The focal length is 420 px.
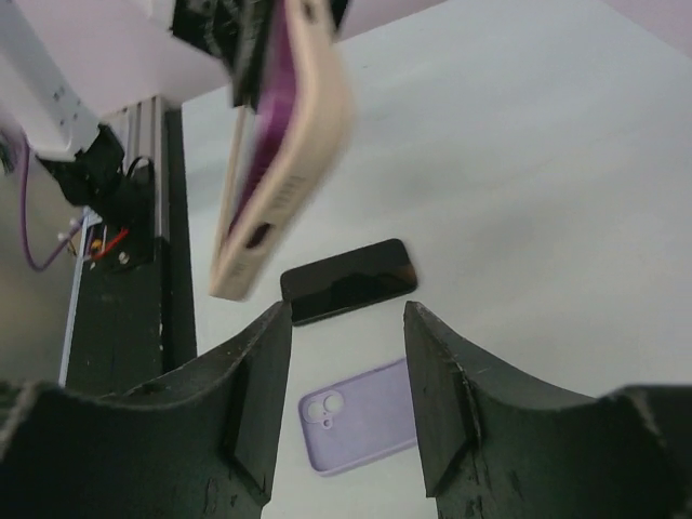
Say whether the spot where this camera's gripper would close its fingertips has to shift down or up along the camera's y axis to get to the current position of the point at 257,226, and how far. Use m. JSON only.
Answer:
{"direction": "up", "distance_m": 0.025}

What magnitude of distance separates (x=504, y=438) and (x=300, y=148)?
6.5 centimetres

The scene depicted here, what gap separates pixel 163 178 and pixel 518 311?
544 mm

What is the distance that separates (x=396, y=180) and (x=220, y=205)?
247 mm

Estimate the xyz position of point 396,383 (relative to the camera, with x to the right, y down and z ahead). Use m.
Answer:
(0.043, 0.113, 0.396)

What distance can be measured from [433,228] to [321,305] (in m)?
0.155

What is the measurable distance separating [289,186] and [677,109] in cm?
60.1

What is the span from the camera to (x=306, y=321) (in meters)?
0.451

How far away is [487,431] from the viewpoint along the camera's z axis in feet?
0.199

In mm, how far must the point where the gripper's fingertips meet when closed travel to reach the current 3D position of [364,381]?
273

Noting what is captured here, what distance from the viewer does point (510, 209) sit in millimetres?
477

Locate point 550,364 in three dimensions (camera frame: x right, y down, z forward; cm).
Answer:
(17.9, 9.2, 37.5)

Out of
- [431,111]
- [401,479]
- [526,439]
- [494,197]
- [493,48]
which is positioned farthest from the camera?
[493,48]

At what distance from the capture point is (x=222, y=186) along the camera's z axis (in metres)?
0.612

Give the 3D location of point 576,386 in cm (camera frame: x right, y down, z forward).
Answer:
(19.4, 10.7, 36.0)

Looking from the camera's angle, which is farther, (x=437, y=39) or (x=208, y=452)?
(x=437, y=39)

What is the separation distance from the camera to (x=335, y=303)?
17.83 inches

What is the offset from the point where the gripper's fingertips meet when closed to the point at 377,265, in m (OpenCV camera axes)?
(0.031, -0.013, 0.319)

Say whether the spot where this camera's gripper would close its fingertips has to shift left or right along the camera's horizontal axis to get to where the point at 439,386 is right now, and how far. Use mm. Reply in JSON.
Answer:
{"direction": "right", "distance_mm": 20}

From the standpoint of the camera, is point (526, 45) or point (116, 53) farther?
point (116, 53)

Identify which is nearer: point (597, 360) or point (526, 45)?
point (597, 360)

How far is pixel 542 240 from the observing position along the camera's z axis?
44.7 cm

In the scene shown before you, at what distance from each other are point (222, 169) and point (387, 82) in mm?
290

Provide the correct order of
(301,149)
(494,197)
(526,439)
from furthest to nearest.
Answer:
(494,197), (301,149), (526,439)

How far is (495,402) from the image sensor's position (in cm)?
6.1

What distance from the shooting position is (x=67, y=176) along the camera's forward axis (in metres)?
0.495

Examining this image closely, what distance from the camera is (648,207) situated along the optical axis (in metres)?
0.441
